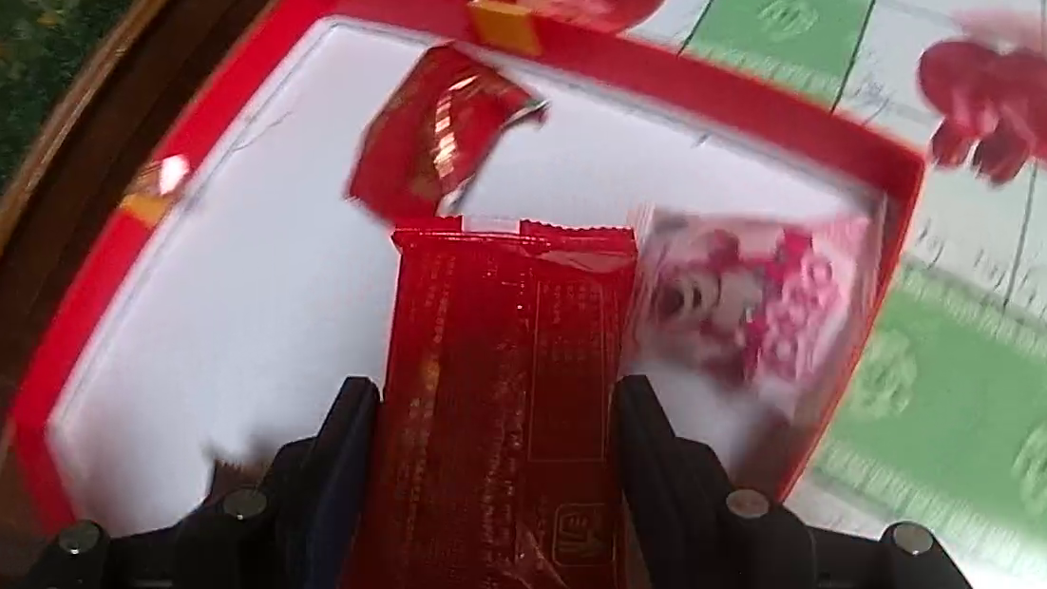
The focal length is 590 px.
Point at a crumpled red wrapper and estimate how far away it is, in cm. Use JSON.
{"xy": [441, 138], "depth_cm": 17.5}
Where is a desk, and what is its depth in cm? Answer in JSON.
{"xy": [978, 157], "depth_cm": 12.4}
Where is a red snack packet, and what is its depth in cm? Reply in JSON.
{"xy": [493, 461], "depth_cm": 10.7}
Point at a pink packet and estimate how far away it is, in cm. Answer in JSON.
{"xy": [750, 299], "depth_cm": 11.4}
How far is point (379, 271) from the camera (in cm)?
18.5
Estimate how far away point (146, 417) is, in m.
0.20
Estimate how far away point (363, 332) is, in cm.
17.7
